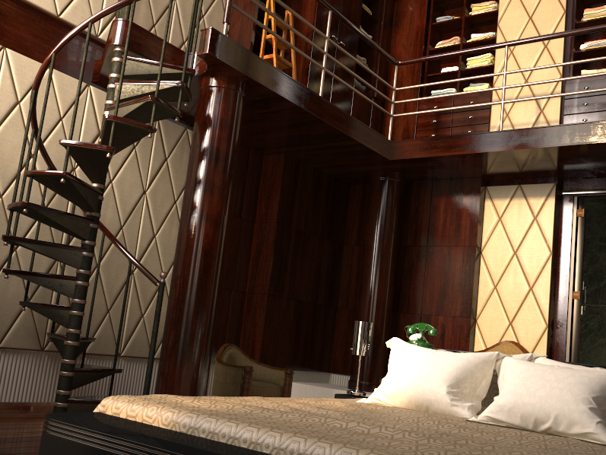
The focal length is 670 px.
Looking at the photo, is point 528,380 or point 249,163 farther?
point 249,163

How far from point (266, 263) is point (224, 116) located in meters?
1.78

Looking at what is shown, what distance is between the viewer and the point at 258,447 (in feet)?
5.48

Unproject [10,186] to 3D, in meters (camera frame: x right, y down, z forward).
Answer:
(-1.77, -0.25, 4.07)

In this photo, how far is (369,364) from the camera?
5.70 meters

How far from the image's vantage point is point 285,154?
5.82 m

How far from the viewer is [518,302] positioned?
5511 mm

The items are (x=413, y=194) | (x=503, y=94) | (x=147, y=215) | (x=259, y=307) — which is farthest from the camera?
(x=413, y=194)

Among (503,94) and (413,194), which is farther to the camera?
(413,194)

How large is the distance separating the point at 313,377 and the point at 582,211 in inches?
107

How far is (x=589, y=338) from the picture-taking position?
664 cm

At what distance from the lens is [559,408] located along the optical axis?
2343mm

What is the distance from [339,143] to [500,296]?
1.86m

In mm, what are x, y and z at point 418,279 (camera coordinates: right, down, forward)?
(1028, 464, 5993)

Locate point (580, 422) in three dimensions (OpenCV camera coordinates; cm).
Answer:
(95, 66, 229)

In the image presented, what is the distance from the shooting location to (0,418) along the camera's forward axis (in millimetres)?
3768

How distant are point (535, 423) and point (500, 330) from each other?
3.26 meters

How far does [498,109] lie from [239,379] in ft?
10.9

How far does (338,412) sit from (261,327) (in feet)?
11.2

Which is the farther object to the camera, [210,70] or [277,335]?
[277,335]

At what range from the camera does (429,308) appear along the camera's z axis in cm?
586

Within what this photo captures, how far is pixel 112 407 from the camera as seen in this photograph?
6.60 ft

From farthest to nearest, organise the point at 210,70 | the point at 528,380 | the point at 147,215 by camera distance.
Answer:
the point at 147,215 → the point at 210,70 → the point at 528,380
